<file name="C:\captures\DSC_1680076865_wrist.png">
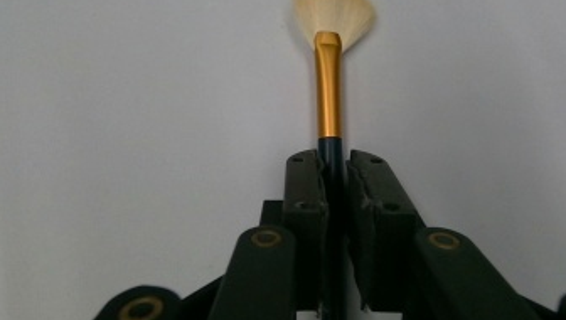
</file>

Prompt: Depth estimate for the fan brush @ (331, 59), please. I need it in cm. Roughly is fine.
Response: 11

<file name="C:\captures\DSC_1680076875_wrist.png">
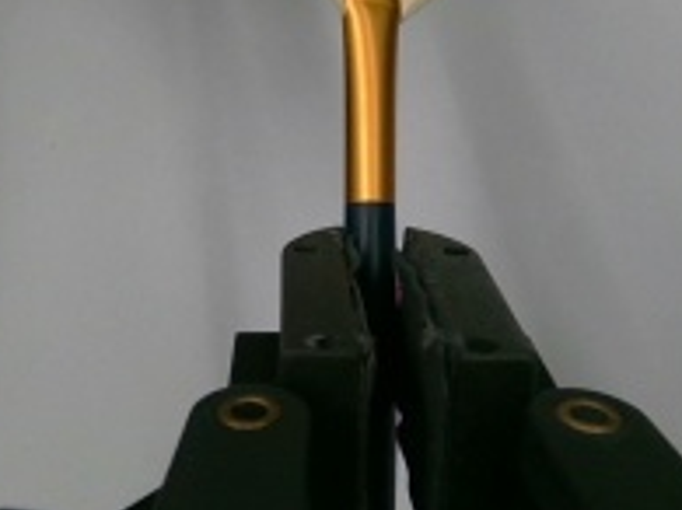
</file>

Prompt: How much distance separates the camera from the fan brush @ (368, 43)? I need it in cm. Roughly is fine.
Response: 9

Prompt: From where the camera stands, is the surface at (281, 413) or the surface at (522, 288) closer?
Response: surface at (281, 413)

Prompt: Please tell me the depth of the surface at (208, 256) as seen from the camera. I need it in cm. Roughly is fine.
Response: 20

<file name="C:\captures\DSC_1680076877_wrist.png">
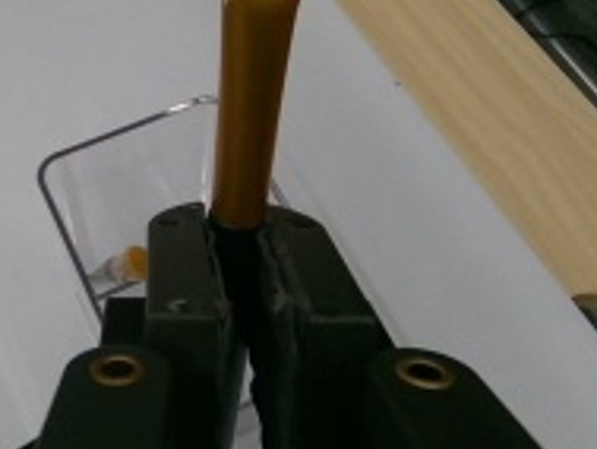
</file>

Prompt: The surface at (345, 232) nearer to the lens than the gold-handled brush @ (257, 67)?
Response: no

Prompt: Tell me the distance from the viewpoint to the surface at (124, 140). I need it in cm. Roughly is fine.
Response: 20

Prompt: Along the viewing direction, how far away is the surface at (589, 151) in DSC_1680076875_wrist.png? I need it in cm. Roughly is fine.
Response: 21

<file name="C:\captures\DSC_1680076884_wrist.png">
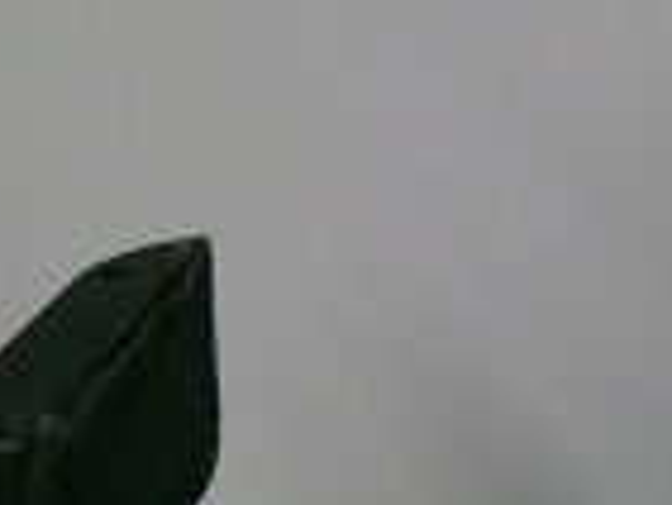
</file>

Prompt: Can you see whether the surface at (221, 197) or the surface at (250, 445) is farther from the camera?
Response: surface at (221, 197)

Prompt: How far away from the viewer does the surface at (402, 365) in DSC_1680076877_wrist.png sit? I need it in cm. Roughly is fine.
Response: 8

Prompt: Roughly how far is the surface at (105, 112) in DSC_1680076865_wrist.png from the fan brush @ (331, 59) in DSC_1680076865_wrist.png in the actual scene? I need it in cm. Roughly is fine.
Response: 7

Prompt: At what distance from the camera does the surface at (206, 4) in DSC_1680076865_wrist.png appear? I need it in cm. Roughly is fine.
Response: 13

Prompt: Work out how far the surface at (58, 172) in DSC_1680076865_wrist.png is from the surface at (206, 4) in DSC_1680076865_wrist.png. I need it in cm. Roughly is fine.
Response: 7

